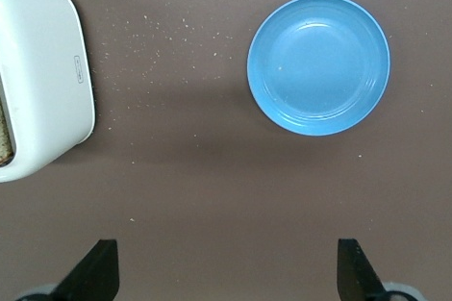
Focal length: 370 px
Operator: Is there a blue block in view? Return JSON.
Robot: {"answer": false}
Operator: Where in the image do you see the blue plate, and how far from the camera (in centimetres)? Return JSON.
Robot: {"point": [317, 62], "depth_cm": 53.4}
